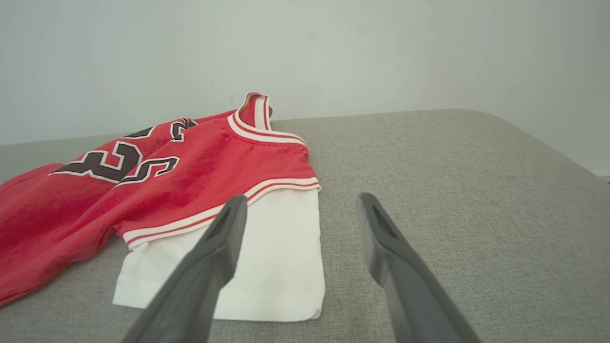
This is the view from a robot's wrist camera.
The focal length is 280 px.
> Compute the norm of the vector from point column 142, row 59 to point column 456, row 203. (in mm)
about 634 millimeters
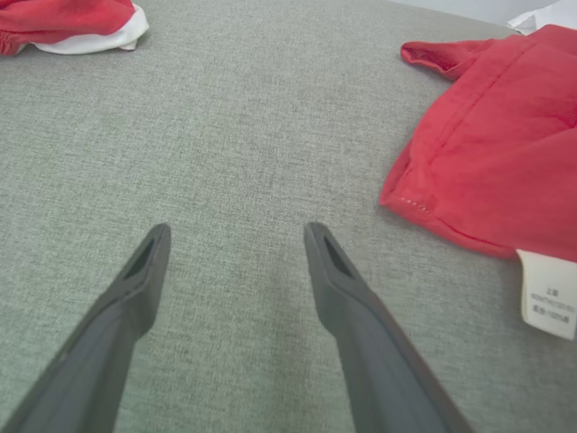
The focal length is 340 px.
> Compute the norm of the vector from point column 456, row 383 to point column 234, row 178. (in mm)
about 120 millimeters
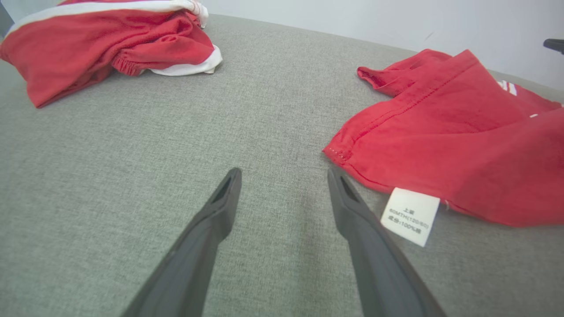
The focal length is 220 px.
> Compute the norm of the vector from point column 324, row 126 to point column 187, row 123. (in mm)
about 115 millimeters
